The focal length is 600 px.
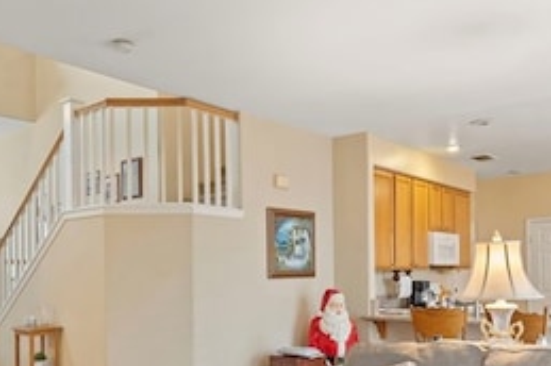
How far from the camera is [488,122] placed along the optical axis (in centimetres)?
554

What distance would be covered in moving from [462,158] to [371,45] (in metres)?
3.96

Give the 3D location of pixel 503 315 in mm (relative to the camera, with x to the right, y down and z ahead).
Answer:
(1561, 943, 4244)

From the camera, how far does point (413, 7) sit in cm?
319

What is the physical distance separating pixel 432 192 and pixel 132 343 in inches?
156

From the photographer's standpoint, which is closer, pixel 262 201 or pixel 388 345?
pixel 388 345

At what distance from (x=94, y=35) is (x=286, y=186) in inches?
97.3

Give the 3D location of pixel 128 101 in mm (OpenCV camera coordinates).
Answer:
(-1131, -597, 4656)

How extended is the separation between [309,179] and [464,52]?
7.18ft

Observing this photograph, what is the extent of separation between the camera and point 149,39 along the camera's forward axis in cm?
346

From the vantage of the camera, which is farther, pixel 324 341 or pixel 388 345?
pixel 324 341

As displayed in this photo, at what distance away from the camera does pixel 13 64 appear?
6.71 metres

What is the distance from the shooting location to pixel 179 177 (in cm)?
475

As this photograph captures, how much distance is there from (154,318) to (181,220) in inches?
30.5

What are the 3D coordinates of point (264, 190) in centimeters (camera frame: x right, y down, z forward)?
(-11, 9, 522)

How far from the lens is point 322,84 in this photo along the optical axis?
4348 mm

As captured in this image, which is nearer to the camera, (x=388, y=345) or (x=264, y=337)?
(x=388, y=345)

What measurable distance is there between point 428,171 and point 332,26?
3.85 metres

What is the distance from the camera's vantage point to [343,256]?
19.1ft

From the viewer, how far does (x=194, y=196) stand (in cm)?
470

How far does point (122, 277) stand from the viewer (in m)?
4.43
